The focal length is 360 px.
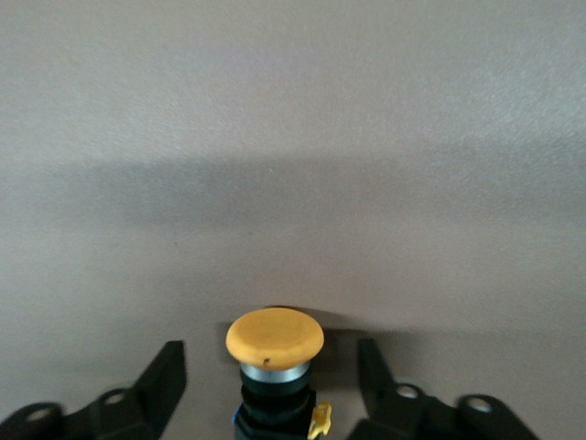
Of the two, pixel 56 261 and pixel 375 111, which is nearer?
pixel 375 111

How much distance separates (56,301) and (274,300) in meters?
0.112

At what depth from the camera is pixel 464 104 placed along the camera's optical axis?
0.425ft

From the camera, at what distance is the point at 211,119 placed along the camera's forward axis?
144mm

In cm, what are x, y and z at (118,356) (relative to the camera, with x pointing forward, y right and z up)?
(17.6, -8.8, -6.7)

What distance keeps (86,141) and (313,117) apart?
101 millimetres

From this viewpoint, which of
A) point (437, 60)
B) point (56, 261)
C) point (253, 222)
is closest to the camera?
point (437, 60)

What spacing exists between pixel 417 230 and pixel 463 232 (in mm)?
18

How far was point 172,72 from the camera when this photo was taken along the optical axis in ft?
0.469

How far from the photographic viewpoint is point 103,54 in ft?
0.482

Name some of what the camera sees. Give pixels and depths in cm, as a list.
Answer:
- button [276, 342]: 13.6 cm
- table [293, 137]: 14.1 cm

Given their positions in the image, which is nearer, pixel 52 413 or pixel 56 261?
pixel 52 413

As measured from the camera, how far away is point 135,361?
0.574 feet

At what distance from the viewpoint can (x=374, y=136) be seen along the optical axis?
0.137 metres

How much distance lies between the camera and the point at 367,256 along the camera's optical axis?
5.75 inches

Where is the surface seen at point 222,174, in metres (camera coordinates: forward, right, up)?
(0.148, -0.030, 0.020)

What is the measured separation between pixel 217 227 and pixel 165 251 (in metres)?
0.028

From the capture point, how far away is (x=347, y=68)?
13.4cm
